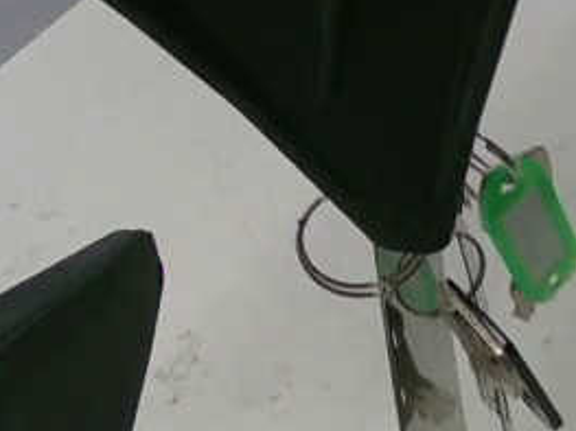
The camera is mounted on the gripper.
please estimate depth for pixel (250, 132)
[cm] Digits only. 52.5
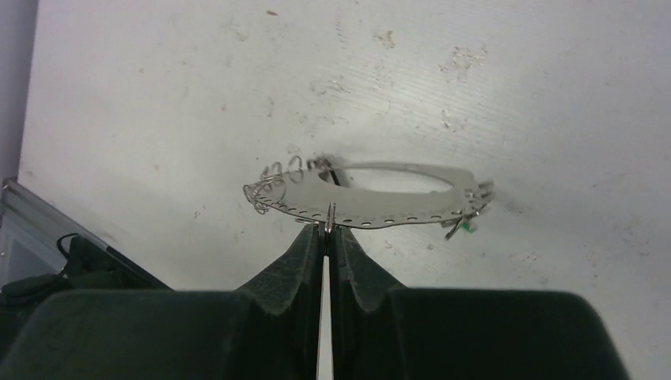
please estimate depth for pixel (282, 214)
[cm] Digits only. 35.8
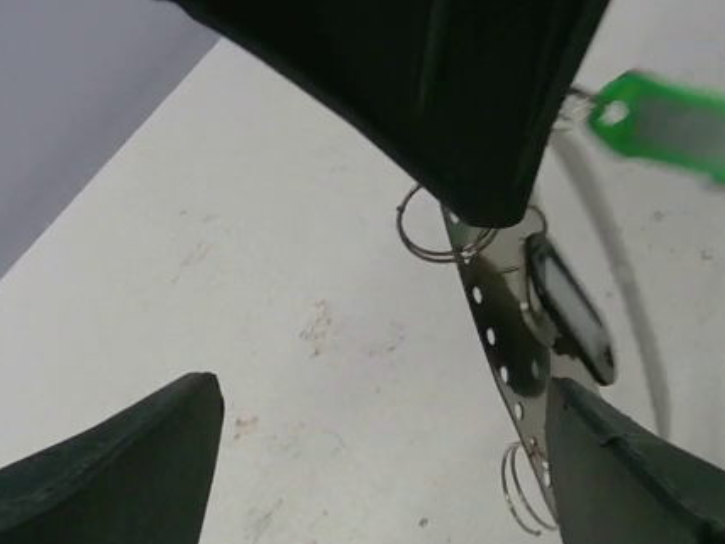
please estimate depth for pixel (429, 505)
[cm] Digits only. 31.4
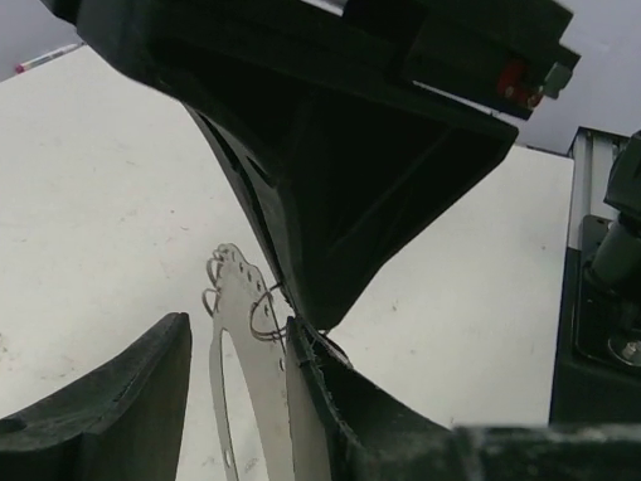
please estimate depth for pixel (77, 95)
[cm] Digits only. 67.8
